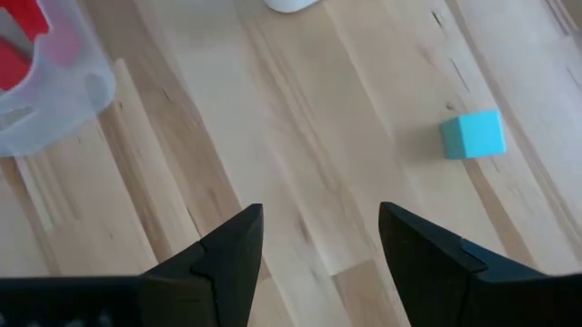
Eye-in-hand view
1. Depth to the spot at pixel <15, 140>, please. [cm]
roughly 23.6 cm
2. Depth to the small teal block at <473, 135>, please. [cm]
roughly 20.5 cm
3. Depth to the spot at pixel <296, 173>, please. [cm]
roughly 24.8 cm
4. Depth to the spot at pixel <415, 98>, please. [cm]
roughly 24.1 cm
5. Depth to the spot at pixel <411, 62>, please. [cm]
roughly 24.2 cm
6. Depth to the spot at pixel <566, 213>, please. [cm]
roughly 22.8 cm
